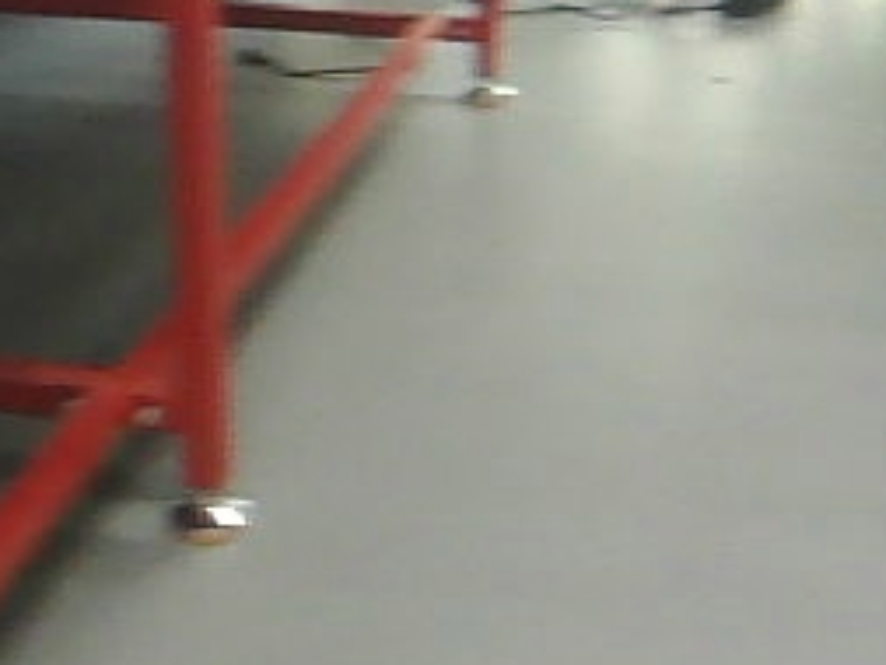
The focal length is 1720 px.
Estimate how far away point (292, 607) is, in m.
1.65
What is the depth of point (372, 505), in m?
1.82
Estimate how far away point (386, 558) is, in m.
1.71
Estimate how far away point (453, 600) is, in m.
1.64
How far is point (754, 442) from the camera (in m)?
1.87
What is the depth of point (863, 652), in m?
1.54
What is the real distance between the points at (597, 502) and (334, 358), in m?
0.42
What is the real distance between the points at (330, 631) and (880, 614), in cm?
51.2
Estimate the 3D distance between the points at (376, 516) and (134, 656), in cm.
32.9
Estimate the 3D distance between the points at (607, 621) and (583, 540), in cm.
15.5
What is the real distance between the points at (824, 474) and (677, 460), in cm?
15.6
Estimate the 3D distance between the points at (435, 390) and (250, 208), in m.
0.50
